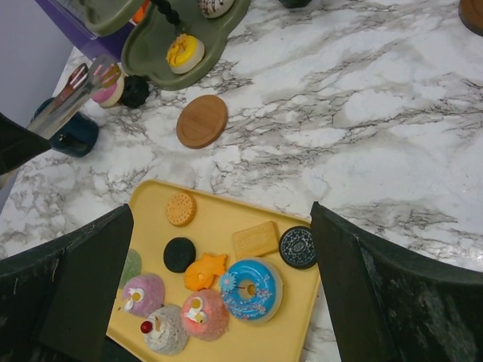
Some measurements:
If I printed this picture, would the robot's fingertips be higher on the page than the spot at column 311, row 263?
Yes.
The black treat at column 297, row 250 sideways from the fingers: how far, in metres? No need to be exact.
Approximately 0.08 metres right.
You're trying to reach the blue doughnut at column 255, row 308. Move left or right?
It's right for the blue doughnut at column 255, row 308.
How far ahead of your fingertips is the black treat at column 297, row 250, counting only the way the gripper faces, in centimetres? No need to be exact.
Approximately 7 centimetres.
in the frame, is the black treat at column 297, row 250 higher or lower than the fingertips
In the frame, the black treat at column 297, row 250 appears lower than the fingertips.
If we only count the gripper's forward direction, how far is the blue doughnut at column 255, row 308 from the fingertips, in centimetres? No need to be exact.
2 centimetres in the pointing direction.
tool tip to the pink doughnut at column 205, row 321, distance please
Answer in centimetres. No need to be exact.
The pink doughnut at column 205, row 321 is 24 centimetres away.
